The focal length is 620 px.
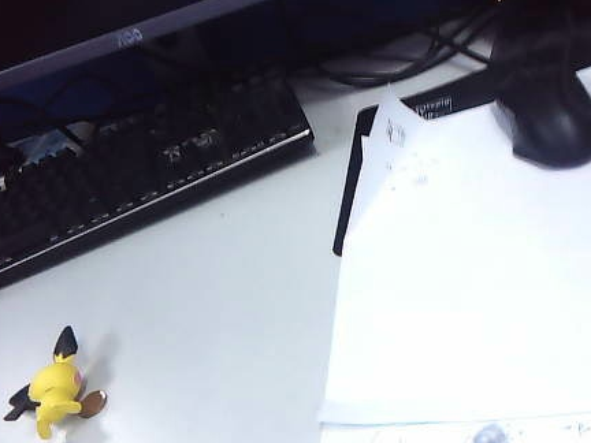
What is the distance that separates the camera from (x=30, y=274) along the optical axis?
22.76 inches

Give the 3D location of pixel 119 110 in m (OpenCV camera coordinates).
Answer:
(-0.192, -0.123, 0.698)

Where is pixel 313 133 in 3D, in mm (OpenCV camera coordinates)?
(18, -85, 597)

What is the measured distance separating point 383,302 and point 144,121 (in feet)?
1.130

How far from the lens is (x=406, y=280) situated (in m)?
0.408

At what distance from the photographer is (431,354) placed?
358mm

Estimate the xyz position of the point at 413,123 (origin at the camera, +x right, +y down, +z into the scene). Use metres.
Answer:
(0.105, -0.087, 0.545)

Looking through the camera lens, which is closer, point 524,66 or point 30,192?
point 524,66

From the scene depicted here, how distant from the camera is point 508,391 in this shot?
0.324 metres

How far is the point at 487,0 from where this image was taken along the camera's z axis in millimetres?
629

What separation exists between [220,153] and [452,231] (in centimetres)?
22.8

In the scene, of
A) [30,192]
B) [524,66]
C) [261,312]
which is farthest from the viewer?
[30,192]

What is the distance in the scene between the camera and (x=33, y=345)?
500 mm

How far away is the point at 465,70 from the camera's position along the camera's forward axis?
0.586 m

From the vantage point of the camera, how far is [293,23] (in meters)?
0.634

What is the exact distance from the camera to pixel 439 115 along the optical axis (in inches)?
21.32

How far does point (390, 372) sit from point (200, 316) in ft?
0.518

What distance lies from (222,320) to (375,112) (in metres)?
0.258

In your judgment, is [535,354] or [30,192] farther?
[30,192]

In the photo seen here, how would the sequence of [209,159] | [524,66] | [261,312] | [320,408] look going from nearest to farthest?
[320,408] < [261,312] < [524,66] < [209,159]

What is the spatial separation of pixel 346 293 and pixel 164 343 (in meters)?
0.135

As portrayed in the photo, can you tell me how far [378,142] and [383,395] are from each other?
0.829ft
